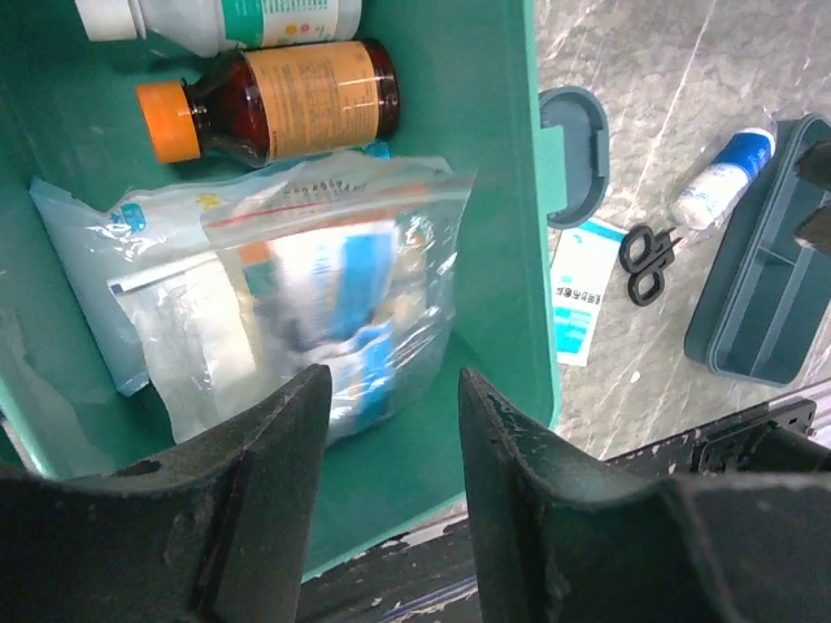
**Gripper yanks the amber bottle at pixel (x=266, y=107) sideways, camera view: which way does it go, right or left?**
Right

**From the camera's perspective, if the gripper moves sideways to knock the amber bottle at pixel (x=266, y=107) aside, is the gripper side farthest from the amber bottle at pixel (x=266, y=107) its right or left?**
Right

